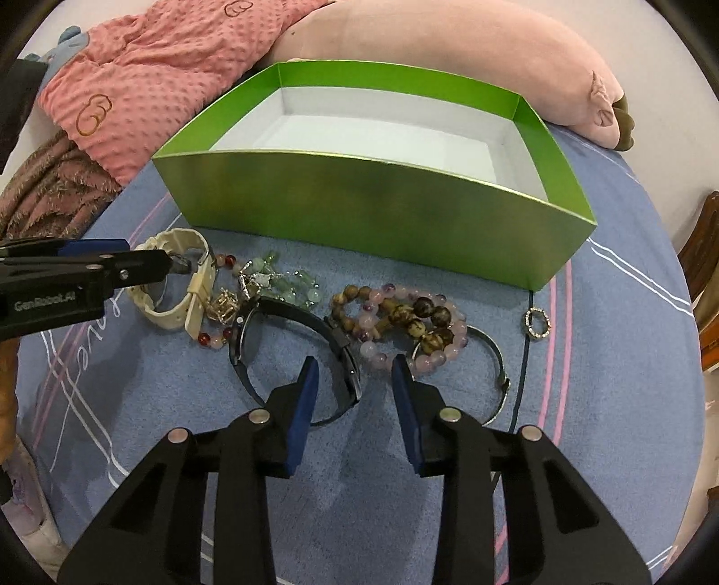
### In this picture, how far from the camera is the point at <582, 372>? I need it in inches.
It's roughly 5.3 in from the lens.

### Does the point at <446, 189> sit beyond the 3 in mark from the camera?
yes

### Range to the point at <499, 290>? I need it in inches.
Around 6.5 in.

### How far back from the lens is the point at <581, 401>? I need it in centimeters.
The point at <581, 401> sits about 12.4 cm away.

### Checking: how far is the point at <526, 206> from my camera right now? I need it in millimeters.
Somewhere near 110 mm.

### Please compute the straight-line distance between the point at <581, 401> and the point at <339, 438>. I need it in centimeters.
Looks like 15.5 cm.

